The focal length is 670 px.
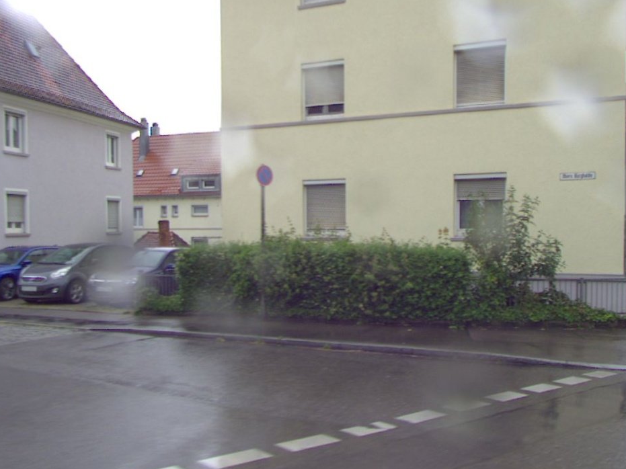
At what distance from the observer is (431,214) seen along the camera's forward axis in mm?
15466

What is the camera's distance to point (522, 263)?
1198 cm

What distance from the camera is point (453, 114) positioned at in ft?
49.8

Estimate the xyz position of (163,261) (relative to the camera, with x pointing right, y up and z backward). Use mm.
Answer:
(-3887, -682, -17224)

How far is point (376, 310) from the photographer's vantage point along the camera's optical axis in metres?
12.4

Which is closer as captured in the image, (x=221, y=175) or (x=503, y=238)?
(x=503, y=238)

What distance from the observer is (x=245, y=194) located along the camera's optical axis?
1739cm

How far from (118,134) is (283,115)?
564 inches

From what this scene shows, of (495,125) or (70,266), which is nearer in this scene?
(495,125)

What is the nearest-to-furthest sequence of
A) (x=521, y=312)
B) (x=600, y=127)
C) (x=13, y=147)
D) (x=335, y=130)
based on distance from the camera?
(x=521, y=312) < (x=600, y=127) < (x=335, y=130) < (x=13, y=147)

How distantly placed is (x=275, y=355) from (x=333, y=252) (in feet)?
11.6

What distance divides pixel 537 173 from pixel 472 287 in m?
3.81

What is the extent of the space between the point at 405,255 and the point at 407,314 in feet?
3.56

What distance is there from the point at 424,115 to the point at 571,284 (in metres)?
4.83

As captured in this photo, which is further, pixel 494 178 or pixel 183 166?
pixel 183 166

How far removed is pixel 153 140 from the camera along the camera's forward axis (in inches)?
2027

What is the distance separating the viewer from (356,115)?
1607 centimetres

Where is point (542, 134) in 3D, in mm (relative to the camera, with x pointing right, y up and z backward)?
(4904, 2049, -14435)

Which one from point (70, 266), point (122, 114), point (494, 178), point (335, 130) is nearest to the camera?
point (494, 178)

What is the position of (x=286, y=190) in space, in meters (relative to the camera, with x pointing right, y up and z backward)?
(-0.68, 1.07, -16.92)

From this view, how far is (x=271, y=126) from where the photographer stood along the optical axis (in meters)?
17.1

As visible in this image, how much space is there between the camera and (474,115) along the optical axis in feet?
49.3

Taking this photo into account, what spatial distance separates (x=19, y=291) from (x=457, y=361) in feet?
41.7
